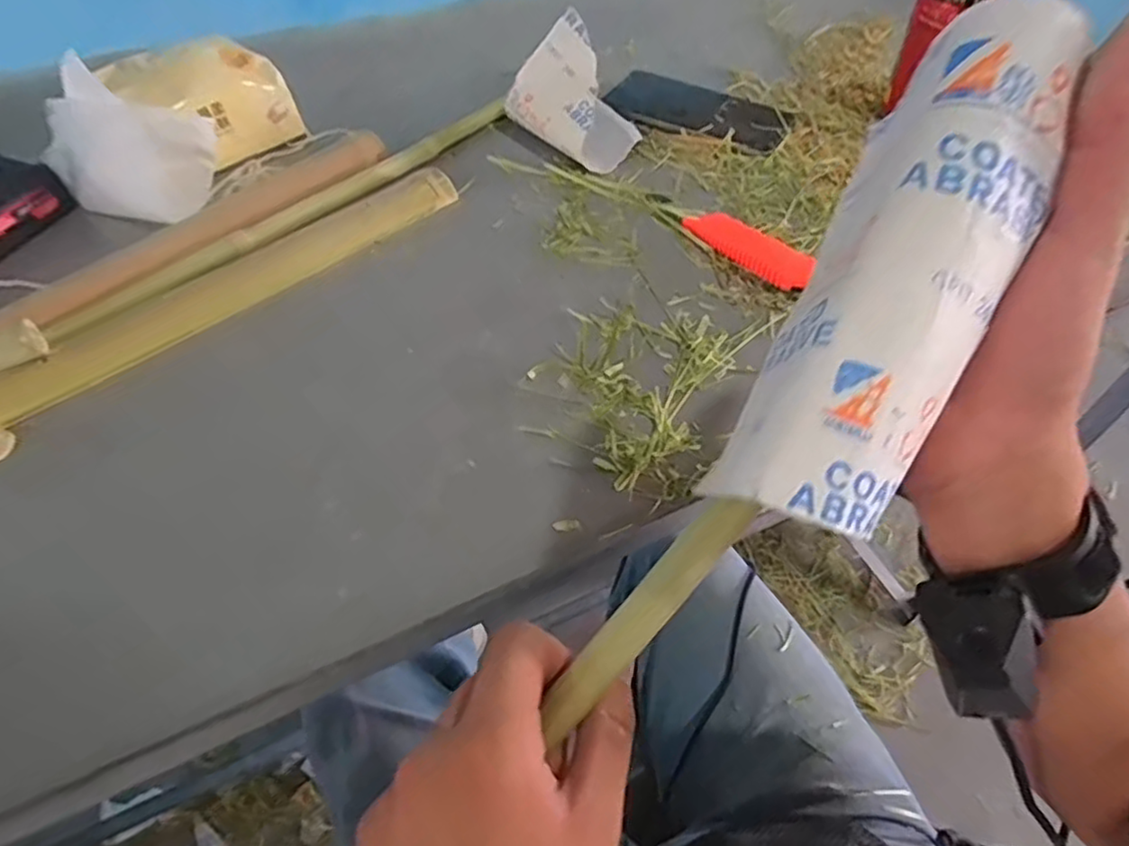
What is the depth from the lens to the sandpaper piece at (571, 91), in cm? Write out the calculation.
Edge pixels: (530, 55), (640, 140)
True size across the view ~ 11.2 cm
Apparent size = sqrt((640 - 530)**2 + (140 - 55)**2) = 139 px
Focal length ~ 670 px
Distance = focal length * true size / apparent size = 670 * 11.2 / 139 = 54.0 cm
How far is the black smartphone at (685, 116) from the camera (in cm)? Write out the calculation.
Edge pixels: (610, 90), (786, 134)
True size across the view ~ 15.9 cm
Apparent size = sqrt((786 - 610)**2 + (134 - 90)**2) = 181 px
Distance = focal length * true size / apparent size = 670 * 15.9 / 181 = 58.9 cm
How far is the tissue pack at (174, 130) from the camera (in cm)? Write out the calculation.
Edge pixels: (49, 129), (307, 129)
True size across the view ~ 18.9 cm
Apparent size = 307 - 49 = 258 px
Distance = focal length * true size / apparent size = 670 * 18.9 / 258 = 49.1 cm
